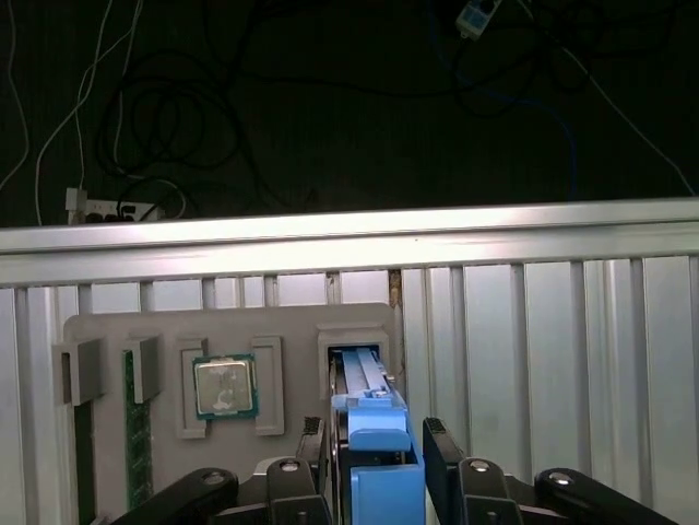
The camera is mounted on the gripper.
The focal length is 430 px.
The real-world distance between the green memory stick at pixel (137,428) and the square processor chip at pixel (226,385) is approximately 0.057 m.
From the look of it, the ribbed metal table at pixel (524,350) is 0.282 m from the camera.
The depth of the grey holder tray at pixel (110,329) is 0.267 m.
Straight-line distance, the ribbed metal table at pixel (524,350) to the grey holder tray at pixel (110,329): 0.264 m.
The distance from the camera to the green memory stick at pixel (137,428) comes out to 0.252 m.
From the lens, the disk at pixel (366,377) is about 0.169 m away.
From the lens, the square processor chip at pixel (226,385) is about 0.257 m away.
